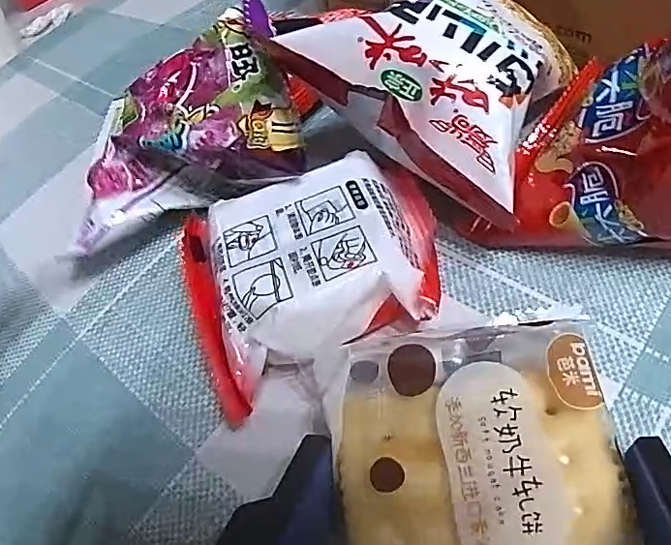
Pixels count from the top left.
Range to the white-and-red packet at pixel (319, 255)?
The white-and-red packet at pixel (319, 255) sits about 158mm away.

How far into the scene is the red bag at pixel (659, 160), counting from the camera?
It's 131mm away.

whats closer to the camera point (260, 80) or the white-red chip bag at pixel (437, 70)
The white-red chip bag at pixel (437, 70), it seems.

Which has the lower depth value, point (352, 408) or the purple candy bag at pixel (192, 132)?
Point (352, 408) is nearer.

